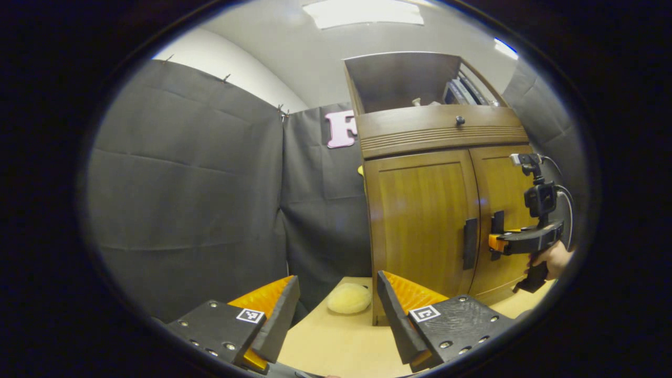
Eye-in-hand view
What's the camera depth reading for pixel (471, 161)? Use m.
Around 0.248 metres.
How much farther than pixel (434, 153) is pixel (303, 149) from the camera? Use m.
Around 0.505 metres.
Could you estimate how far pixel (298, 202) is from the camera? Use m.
Around 0.755 metres.
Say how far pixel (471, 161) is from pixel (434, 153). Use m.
Around 0.087 metres.
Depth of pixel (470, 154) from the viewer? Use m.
Around 0.250 metres.
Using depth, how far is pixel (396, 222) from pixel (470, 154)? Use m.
Around 0.221 metres.
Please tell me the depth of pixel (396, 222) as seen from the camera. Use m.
Around 0.281 metres.
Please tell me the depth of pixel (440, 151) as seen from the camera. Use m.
Around 0.269 metres.
